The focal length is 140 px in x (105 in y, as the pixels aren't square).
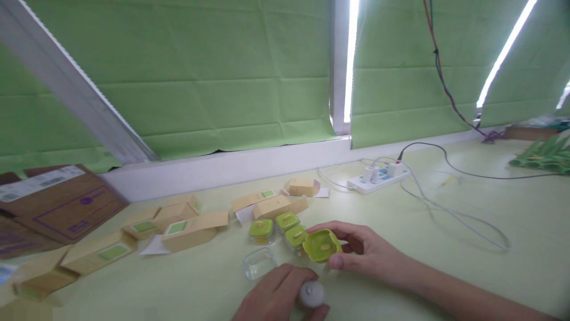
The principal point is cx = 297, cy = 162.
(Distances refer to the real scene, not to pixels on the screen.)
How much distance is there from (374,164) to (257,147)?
42.2cm

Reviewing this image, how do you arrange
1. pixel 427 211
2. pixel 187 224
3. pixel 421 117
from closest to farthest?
1. pixel 187 224
2. pixel 427 211
3. pixel 421 117

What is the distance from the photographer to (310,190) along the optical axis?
1.369 ft

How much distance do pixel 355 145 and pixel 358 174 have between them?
0.580 feet

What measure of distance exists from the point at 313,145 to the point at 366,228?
1.425 ft

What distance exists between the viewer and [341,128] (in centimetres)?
64.7

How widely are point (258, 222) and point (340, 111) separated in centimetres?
60.0

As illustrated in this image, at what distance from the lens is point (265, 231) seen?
0.282 meters

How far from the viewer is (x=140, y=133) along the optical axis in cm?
51.2

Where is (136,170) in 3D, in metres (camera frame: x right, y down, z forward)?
(-0.572, 0.037, 0.516)

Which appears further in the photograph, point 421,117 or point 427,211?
point 421,117

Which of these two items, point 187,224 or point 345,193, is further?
point 345,193

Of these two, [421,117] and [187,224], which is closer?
[187,224]

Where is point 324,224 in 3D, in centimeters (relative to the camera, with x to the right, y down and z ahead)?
(4.3, 12.7, 22.3)

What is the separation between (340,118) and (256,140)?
37.6 centimetres

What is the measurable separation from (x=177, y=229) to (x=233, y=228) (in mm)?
107

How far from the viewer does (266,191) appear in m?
0.402

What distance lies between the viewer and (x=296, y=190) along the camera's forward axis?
0.430 metres

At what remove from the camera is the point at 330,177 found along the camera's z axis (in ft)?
1.688

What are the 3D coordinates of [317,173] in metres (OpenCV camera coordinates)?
(0.078, 0.059, 0.564)

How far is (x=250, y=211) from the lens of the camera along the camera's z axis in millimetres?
352

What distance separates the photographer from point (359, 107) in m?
0.526

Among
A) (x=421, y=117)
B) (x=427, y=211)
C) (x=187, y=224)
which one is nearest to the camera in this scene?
(x=187, y=224)
